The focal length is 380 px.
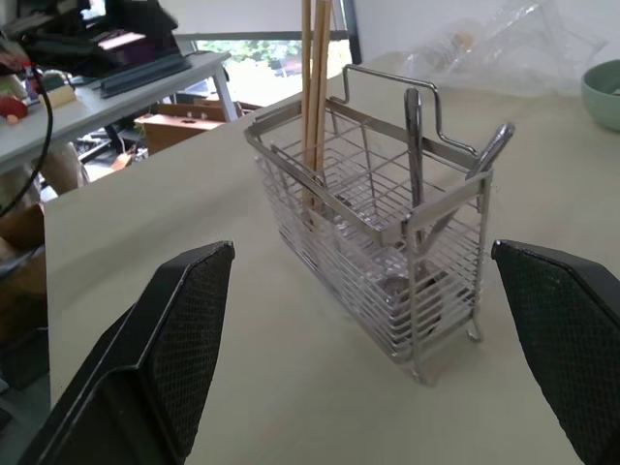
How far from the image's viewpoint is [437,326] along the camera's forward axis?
277 millimetres

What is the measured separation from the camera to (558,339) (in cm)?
7.4

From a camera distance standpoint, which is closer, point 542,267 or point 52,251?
point 542,267

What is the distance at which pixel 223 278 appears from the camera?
92 mm

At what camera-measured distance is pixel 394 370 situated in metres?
0.287

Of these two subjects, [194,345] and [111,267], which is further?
[111,267]

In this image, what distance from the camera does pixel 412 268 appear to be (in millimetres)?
217

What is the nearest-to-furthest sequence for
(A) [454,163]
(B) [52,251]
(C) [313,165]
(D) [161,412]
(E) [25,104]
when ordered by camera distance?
(D) [161,412]
(A) [454,163]
(C) [313,165]
(B) [52,251]
(E) [25,104]

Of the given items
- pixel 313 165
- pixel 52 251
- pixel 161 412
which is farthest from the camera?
pixel 52 251

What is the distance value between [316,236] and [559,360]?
0.270 meters

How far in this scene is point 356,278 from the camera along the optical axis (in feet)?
0.967

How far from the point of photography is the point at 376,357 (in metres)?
0.300

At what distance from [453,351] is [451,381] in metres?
0.025

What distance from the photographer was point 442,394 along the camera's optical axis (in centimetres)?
26.4

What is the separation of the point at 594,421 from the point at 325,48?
32.8 centimetres

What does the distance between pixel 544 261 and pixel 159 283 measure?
0.259ft

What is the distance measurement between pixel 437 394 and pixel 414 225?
13.7cm

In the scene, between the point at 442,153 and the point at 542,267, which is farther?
the point at 442,153

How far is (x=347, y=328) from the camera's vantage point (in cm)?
32.9

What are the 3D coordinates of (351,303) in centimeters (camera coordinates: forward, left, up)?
(33.2, -4.0, -6.2)

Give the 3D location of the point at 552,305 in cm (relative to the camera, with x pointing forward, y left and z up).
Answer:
(7.6, -5.0, -1.5)

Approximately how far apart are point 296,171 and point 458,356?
0.600ft

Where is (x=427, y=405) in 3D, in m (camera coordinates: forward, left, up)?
(0.261, -0.084, -0.119)
